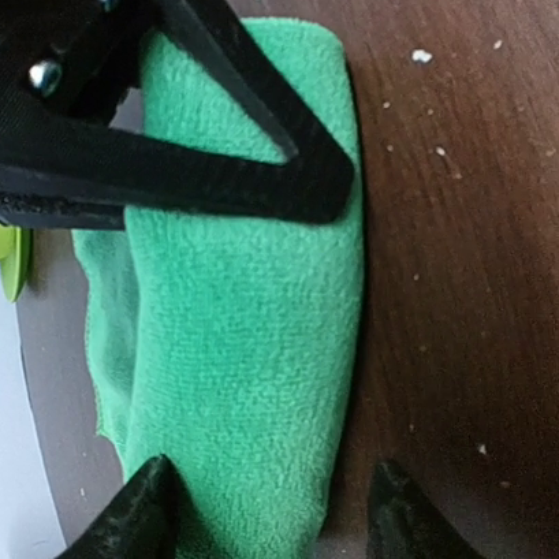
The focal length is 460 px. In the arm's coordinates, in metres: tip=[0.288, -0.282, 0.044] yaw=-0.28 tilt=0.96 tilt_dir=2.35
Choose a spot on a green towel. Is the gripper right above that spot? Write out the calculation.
Green towel: at (223, 319)
Going straight down, the gripper lands at: (273, 481)
Error right in the image ≈ -0.007 m
Error up in the image ≈ 0.039 m
Image right, in the arm's axes = (cos(yaw), sin(yaw)) = (cos(-0.28), sin(-0.28)) = (0.961, -0.276)
Image up, in the arm's axes = (-sin(yaw), cos(yaw)) = (0.276, 0.961)
Move = error right × image right + error up × image up = -0.007 × (0.961, -0.276) + 0.039 × (0.276, 0.961) = (0.004, 0.039) m
Target = tip + move = (0.288, -0.282) + (0.004, 0.039) = (0.292, -0.243) m
Length of the move = √(0.004² + 0.039²) = 0.039 m
Lined up (within 0.02 m)? 0.039 ≥ 0.02, so no
